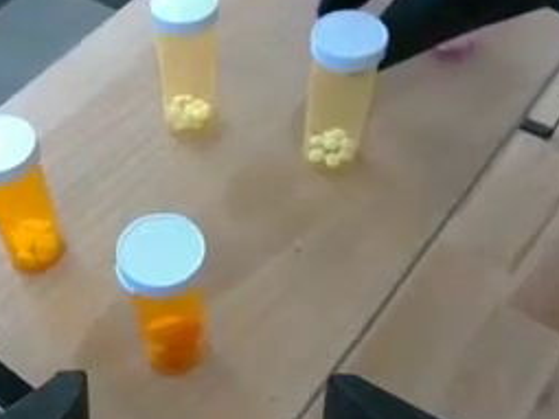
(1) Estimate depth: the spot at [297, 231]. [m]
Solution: About 0.285 metres from the camera.
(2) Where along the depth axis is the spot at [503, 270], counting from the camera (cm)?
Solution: I'd say 46.1 centimetres.
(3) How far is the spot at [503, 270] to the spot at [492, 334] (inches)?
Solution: ~1.8 inches
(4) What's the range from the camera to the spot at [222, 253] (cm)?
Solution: The depth is 27.7 centimetres.
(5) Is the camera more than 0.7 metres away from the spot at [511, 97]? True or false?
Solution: false
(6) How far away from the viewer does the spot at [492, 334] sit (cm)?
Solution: 43.2 centimetres, roughly.
